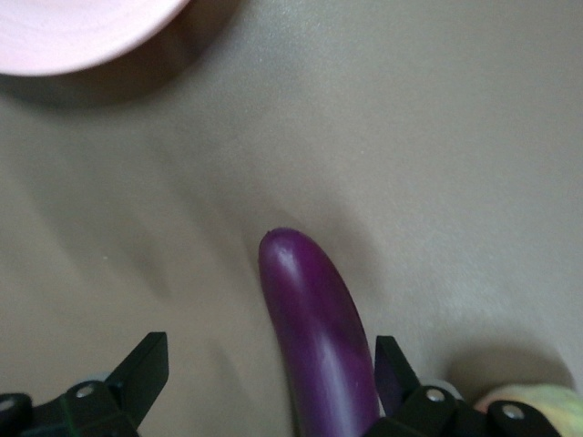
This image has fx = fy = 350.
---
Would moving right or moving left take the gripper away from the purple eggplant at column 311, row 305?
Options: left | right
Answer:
left
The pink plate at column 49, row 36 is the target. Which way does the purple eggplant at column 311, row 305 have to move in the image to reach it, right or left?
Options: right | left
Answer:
left
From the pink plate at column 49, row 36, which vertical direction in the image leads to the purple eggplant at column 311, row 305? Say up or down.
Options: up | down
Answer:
down
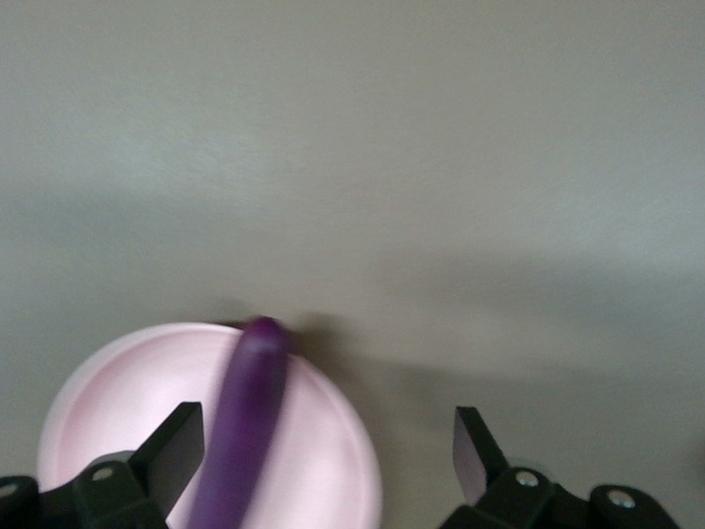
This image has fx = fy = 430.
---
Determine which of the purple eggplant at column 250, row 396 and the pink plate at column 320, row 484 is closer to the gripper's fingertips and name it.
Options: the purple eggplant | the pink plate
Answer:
the purple eggplant
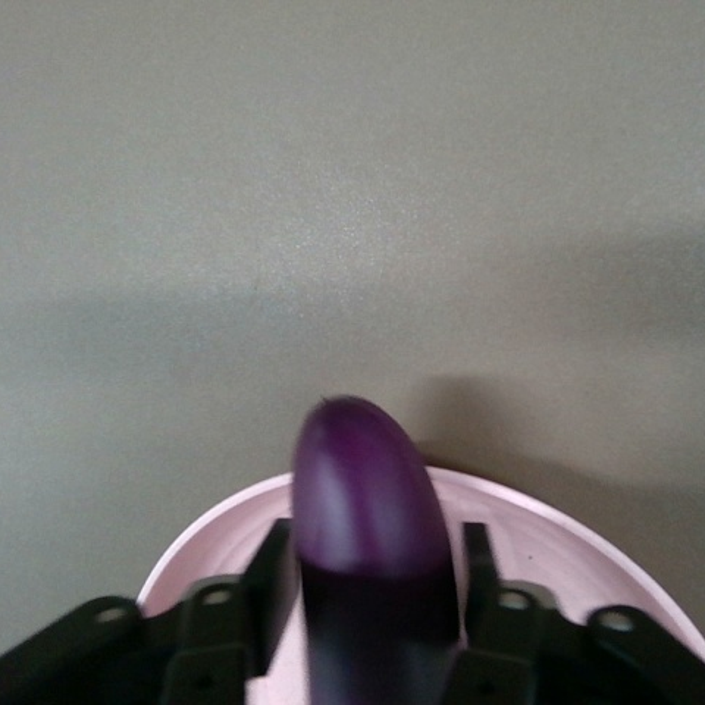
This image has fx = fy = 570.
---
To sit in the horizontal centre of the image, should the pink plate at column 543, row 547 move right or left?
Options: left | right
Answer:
left
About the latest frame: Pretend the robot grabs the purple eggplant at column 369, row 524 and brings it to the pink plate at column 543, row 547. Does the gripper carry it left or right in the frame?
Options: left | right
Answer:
right
